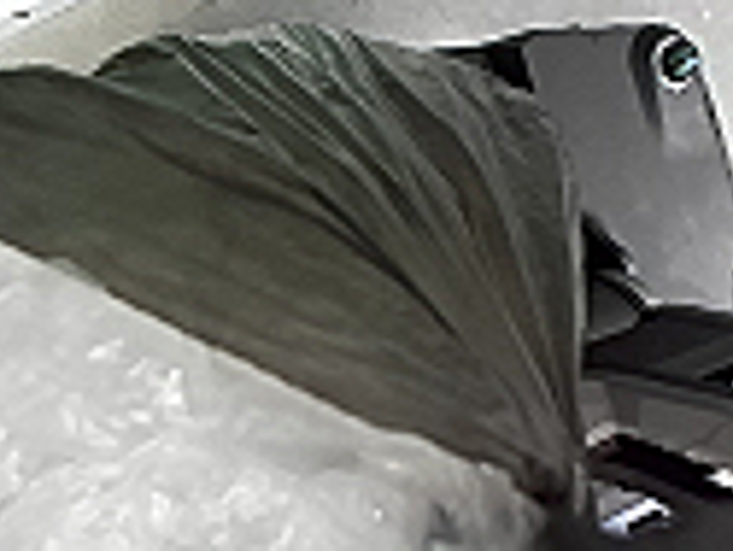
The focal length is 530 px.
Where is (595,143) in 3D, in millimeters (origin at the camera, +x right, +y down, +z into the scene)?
(222, -128, 509)

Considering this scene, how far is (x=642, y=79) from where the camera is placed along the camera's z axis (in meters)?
0.53

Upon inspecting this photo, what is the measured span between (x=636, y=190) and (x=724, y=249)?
0.408 ft

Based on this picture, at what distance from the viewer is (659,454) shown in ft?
0.83

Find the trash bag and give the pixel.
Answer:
(331, 243)

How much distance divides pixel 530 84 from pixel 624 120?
0.11 m

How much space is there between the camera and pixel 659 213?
1.716 feet

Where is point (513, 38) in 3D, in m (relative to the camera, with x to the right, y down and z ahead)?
(0.143, -0.231, 0.511)

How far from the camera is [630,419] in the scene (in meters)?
0.25

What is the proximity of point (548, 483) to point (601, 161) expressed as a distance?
464mm

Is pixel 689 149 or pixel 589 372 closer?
pixel 589 372

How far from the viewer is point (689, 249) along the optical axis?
1.739 ft

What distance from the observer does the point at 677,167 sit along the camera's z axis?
53.4 cm

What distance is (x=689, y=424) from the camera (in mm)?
223

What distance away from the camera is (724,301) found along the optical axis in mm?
536

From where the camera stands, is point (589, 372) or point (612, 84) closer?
point (589, 372)

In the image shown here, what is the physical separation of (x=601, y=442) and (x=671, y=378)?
0.173 feet

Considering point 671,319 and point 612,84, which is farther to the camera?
point 612,84
